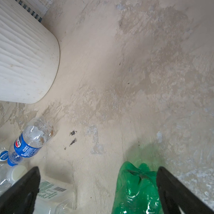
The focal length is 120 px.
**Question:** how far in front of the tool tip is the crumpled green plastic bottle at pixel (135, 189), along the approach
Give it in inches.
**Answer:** Around 1.2 in.

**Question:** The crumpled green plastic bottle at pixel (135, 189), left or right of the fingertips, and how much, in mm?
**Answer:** 45 mm to the right.

